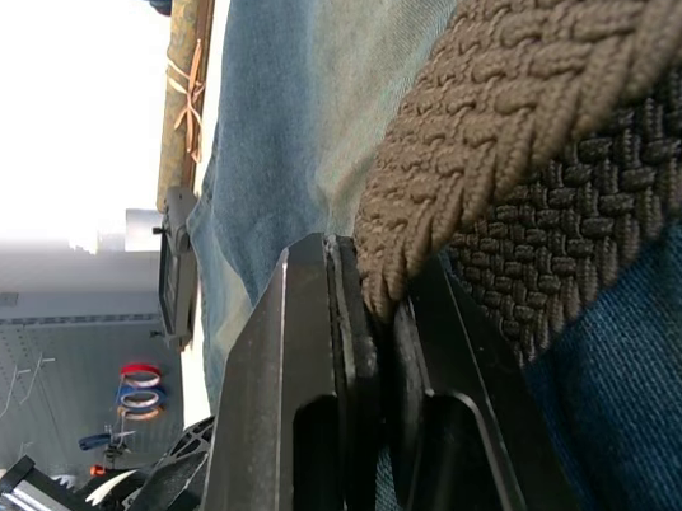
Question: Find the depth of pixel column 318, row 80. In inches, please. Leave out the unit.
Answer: 8.1

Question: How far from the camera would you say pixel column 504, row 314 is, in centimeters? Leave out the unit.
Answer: 8.6

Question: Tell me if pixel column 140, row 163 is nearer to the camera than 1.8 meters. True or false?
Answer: true

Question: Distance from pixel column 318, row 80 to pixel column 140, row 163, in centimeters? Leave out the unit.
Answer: 65.6

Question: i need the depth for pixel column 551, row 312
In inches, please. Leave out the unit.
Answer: 3.1

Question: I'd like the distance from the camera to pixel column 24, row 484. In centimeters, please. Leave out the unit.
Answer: 16.7

